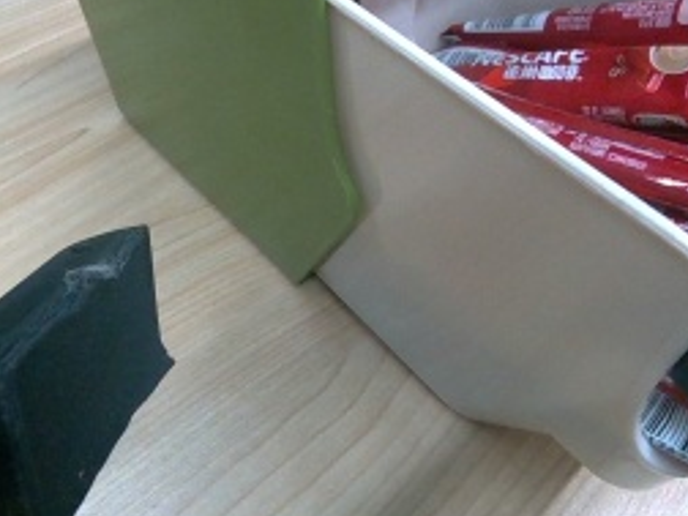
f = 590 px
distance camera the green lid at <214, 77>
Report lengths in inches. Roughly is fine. 6 in
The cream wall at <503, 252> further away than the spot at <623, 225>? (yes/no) yes
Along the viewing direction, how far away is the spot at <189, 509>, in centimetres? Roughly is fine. 17 cm
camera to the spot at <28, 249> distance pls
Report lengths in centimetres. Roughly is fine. 22 cm
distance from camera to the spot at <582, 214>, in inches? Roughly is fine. 3 in
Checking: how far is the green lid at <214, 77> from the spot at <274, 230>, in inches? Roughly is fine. 2 in
